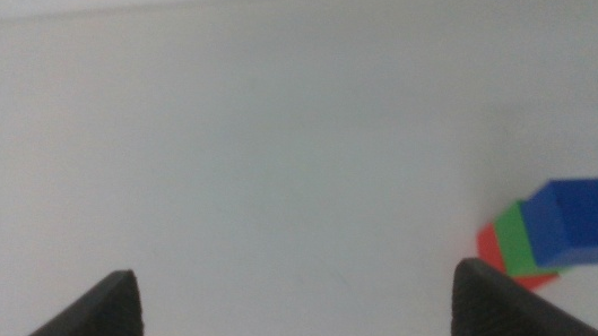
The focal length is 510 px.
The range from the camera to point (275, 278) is 49 centimeters.
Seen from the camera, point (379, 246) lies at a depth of 50 centimeters.
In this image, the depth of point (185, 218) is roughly 51 centimeters.
